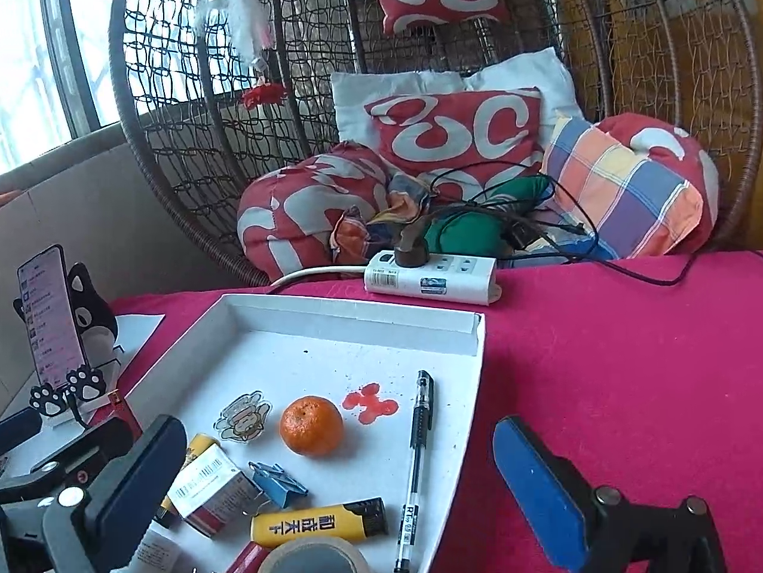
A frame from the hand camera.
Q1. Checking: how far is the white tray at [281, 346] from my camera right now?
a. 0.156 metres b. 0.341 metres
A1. b

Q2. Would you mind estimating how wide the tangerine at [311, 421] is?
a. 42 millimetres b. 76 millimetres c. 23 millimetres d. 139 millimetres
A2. a

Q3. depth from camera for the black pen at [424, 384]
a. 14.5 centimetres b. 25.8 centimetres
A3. b

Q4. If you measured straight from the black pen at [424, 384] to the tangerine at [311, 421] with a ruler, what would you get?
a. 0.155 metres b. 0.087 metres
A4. b

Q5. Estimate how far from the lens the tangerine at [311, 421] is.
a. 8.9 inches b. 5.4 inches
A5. a

